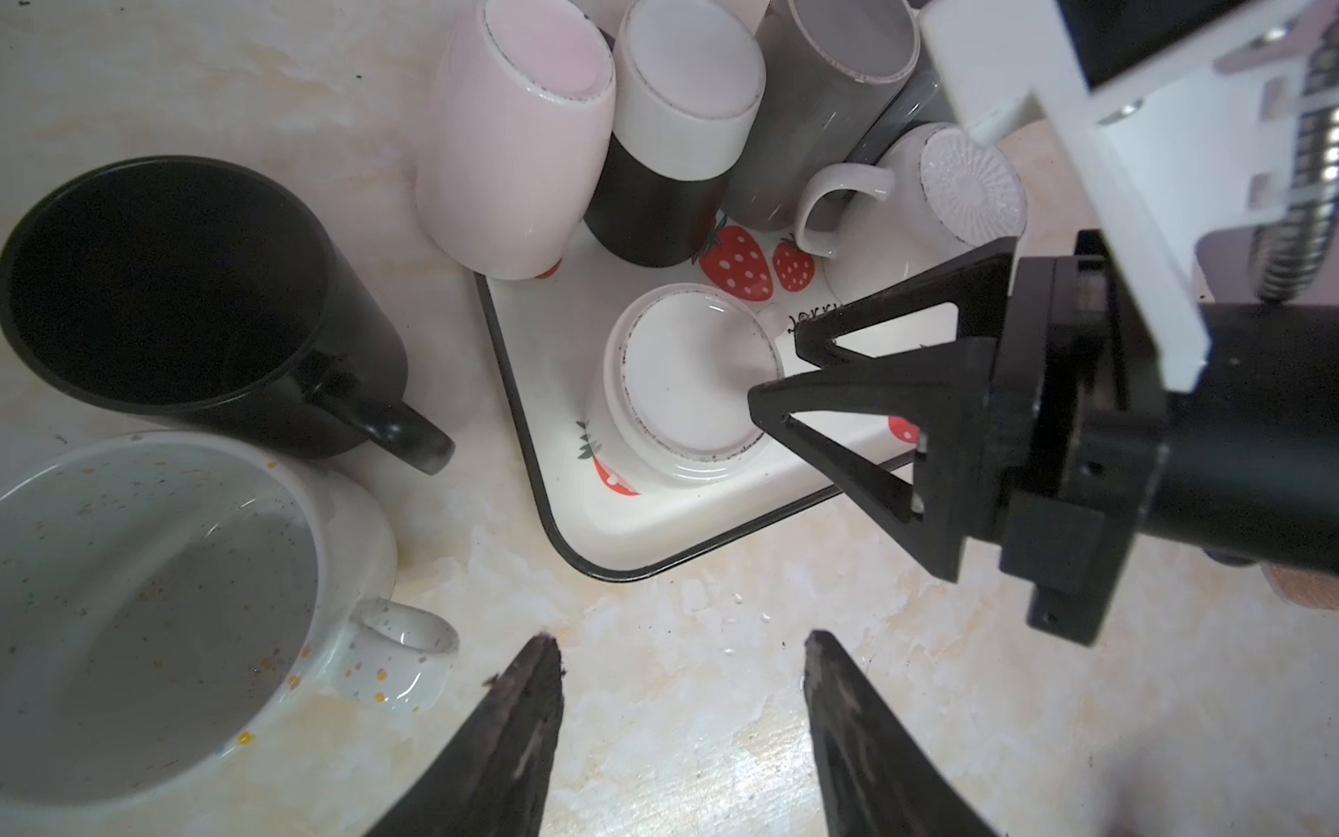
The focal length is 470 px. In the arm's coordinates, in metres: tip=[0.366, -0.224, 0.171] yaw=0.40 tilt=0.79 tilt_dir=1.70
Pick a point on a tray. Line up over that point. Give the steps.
Tray: pixel (621, 536)
Spot straight below the gripper: (591, 597)
Offset right in the picture ≈ 0.013 m
Offset up in the picture ≈ 0.029 m
Picture right, in the arm's axes = (cos(yaw), sin(yaw)) = (cos(0.40), sin(0.40)) = (0.921, 0.389)
Picture up, in the arm's axes = (-sin(yaw), cos(yaw)) = (-0.389, 0.921)
Move = offset right * picture right + offset up * picture up = 0.013 * (0.921, 0.389) + 0.029 * (-0.389, 0.921) = (0.001, 0.032) m
New position = tip + move = (0.366, -0.224) + (0.001, 0.032) = (0.367, -0.192) m
Distance to move = sqrt(0.001^2 + 0.032^2) = 0.032 m
Lined up before moving (within 0.02 m)? 0.032 >= 0.02, so no
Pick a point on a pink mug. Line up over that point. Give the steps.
Pink mug: pixel (513, 146)
Spot straight below the gripper: (591, 597)
Offset right in the picture ≈ -0.048 m
Offset up in the picture ≈ 0.162 m
Picture right, in the arm's axes = (cos(yaw), sin(yaw)) = (cos(0.40), sin(0.40)) = (0.921, 0.389)
Picture up, in the arm's axes = (-sin(yaw), cos(yaw)) = (-0.389, 0.921)
Move = offset right * picture right + offset up * picture up = -0.048 * (0.921, 0.389) + 0.162 * (-0.389, 0.921) = (-0.107, 0.131) m
New position = tip + move = (0.366, -0.224) + (-0.107, 0.131) = (0.259, -0.093) m
Distance to move = sqrt((-0.107)^2 + 0.131^2) = 0.169 m
Lined up before moving (within 0.02 m)? 0.169 >= 0.02, so no
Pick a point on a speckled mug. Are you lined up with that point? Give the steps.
Speckled mug: pixel (197, 559)
Spot straight below the gripper: (591, 597)
Offset right in the picture ≈ -0.163 m
Offset up in the picture ≈ 0.020 m
Picture right, in the arm's axes = (cos(yaw), sin(yaw)) = (cos(0.40), sin(0.40)) = (0.921, 0.389)
Picture up, in the arm's axes = (-sin(yaw), cos(yaw)) = (-0.389, 0.921)
Move = offset right * picture right + offset up * picture up = -0.163 * (0.921, 0.389) + 0.020 * (-0.389, 0.921) = (-0.158, -0.045) m
New position = tip + move = (0.366, -0.224) + (-0.158, -0.045) = (0.208, -0.269) m
Distance to move = sqrt((-0.158)^2 + (-0.045)^2) = 0.164 m
Lined up (within 0.02 m)? 0.164 >= 0.02, so no
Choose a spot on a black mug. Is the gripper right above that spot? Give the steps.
Black mug: pixel (188, 306)
Spot straight below the gripper: (591, 597)
Offset right in the picture ≈ -0.166 m
Offset up in the picture ≈ 0.108 m
Picture right, in the arm's axes = (cos(yaw), sin(yaw)) = (cos(0.40), sin(0.40)) = (0.921, 0.389)
Picture up, in the arm's axes = (-sin(yaw), cos(yaw)) = (-0.389, 0.921)
Move = offset right * picture right + offset up * picture up = -0.166 * (0.921, 0.389) + 0.108 * (-0.389, 0.921) = (-0.195, 0.035) m
New position = tip + move = (0.366, -0.224) + (-0.195, 0.035) = (0.171, -0.189) m
Distance to move = sqrt((-0.195)^2 + 0.035^2) = 0.198 m
Lined up (within 0.02 m)? 0.198 >= 0.02, so no
